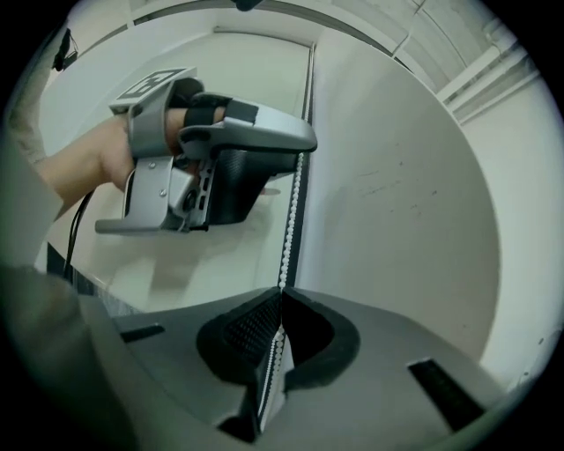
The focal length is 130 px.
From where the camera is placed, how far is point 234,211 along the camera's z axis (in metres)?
0.133

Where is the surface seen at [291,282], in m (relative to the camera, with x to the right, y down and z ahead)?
(0.015, 0.096, 0.209)

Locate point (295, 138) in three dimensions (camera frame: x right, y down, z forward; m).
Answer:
(0.012, -0.076, 0.107)

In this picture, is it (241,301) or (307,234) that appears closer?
(241,301)

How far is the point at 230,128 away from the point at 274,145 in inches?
1.60

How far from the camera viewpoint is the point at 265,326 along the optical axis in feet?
0.213

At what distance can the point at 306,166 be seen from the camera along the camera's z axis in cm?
25.7

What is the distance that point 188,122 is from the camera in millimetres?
81

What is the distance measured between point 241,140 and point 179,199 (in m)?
0.071

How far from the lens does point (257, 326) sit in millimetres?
58

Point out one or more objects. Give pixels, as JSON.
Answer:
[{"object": "chain", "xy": [293, 213]}]

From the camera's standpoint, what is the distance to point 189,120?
8.0cm

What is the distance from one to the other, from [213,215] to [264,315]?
0.346 ft

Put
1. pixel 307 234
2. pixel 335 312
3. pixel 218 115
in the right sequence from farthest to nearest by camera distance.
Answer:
pixel 307 234 > pixel 218 115 > pixel 335 312

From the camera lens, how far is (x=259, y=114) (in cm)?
9.5

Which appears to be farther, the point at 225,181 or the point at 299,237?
the point at 299,237

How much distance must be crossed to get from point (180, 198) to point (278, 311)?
0.110 m

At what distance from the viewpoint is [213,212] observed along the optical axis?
12.7 cm
